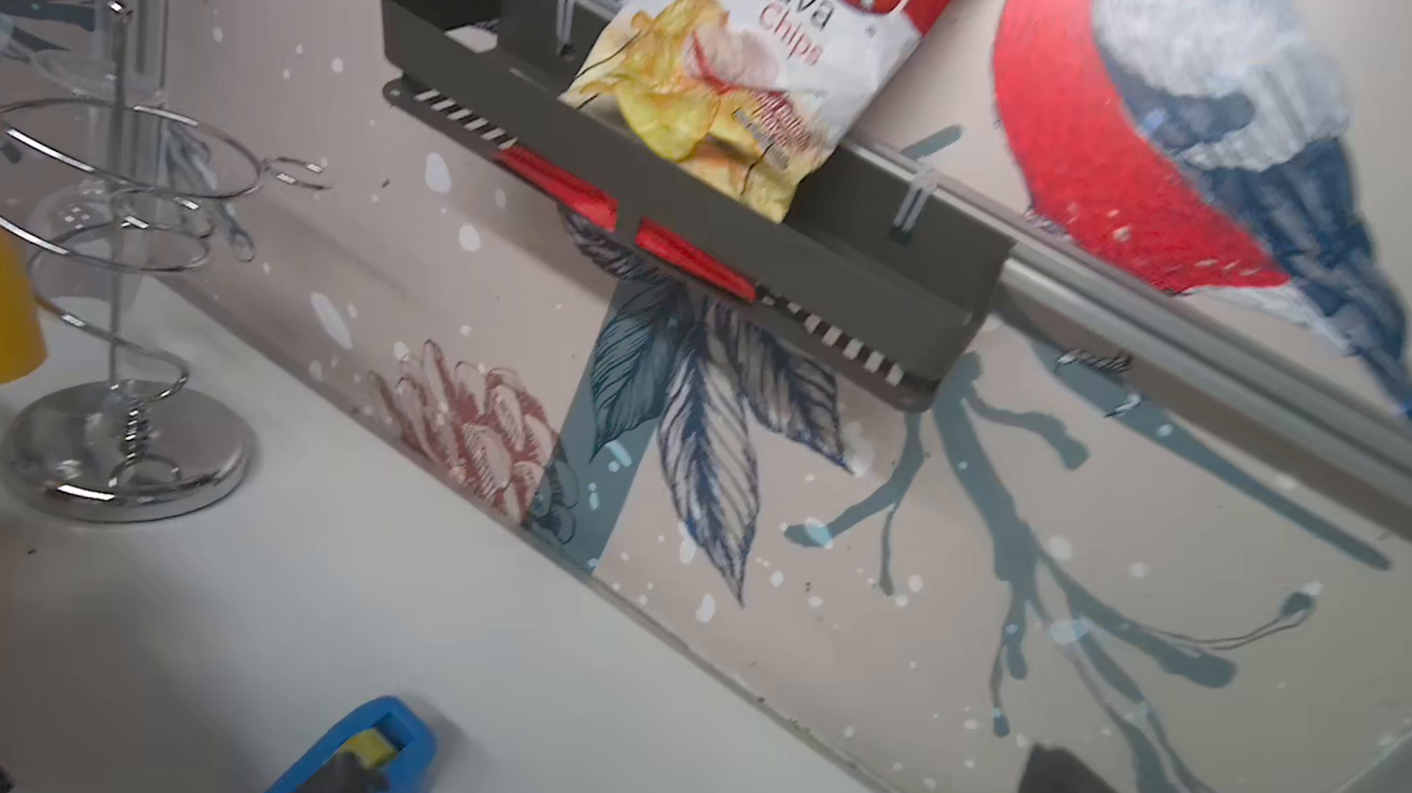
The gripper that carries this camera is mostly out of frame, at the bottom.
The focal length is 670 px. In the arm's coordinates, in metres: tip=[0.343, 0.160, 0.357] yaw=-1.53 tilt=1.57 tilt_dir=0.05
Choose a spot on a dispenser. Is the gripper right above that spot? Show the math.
Dispenser: pixel (397, 745)
Spot straight below the gripper: below the picture
Error right in the picture ≈ -0.059 m
Error up in the picture ≈ 0.204 m
Picture right, in the arm's axes = (cos(yaw), sin(yaw)) = (cos(-1.53), sin(-1.53)) = (0.041, -0.999)
Picture up, in the arm's axes = (-sin(yaw), cos(yaw)) = (0.999, 0.041)
Move = error right × picture right + error up × picture up = -0.059 × (0.041, -0.999) + 0.204 × (0.999, 0.041) = (0.201, 0.067) m
Target = tip + move = (0.343, 0.160) + (0.201, 0.067) = (0.544, 0.227) m
Distance to move = √(0.201² + 0.067²) = 0.212 m
Lined up (within 0.02 m)? 0.212 ≥ 0.02, so no
